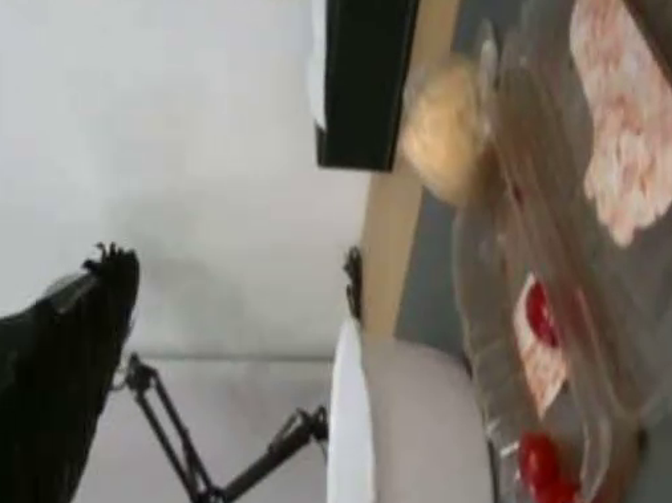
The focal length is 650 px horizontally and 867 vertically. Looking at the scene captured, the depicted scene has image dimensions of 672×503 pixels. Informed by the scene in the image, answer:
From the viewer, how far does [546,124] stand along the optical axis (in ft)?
1.13

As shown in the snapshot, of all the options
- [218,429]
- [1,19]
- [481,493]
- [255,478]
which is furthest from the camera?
[218,429]

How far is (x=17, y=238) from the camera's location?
1.02 m

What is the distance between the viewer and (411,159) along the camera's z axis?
0.47m

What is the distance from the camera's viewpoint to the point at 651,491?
10.76 inches

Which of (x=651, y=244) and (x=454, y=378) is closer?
(x=651, y=244)

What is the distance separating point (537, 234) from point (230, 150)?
691mm

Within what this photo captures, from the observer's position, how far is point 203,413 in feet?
3.93

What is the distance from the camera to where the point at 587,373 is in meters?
0.27

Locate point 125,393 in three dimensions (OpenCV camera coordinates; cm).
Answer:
(-36.8, 18.8, 114.7)

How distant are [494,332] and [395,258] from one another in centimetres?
39.5

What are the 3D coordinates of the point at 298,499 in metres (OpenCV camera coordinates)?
(-0.069, 0.346, 1.201)

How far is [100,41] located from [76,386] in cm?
82.2

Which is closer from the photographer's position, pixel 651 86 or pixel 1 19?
pixel 651 86

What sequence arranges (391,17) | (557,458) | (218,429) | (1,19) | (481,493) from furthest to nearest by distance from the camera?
(218,429) → (1,19) → (391,17) → (481,493) → (557,458)

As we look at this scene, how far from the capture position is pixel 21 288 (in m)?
1.07

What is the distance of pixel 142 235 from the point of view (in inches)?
40.55

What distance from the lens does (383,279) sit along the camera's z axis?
2.786 ft

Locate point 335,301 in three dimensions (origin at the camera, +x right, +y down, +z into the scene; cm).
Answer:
(0.0, 6.7, 114.0)

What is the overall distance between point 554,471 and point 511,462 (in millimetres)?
31

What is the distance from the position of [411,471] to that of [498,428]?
7.9cm

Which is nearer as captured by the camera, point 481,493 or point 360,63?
point 481,493

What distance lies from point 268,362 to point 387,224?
17.02 inches
